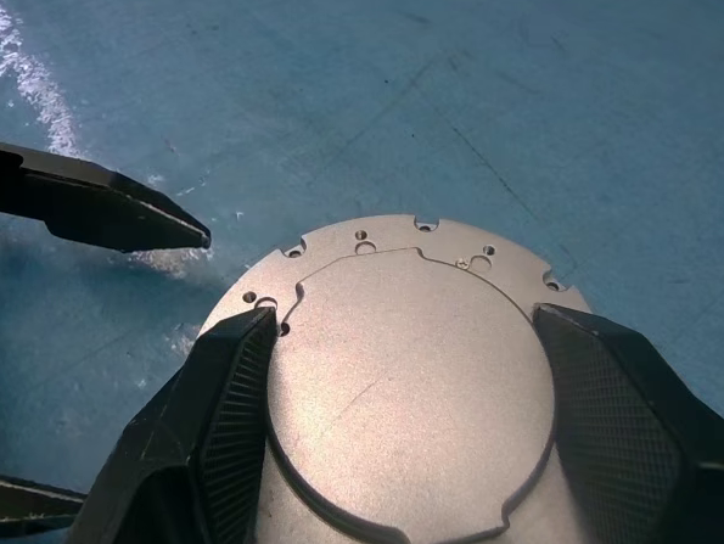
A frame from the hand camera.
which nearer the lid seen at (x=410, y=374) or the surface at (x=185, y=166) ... The lid seen at (x=410, y=374)
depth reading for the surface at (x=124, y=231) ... 14 cm
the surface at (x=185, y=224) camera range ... 14 cm
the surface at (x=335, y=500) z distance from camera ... 8 cm
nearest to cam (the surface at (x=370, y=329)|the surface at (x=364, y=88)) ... The surface at (x=370, y=329)
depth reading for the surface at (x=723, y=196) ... 19 cm
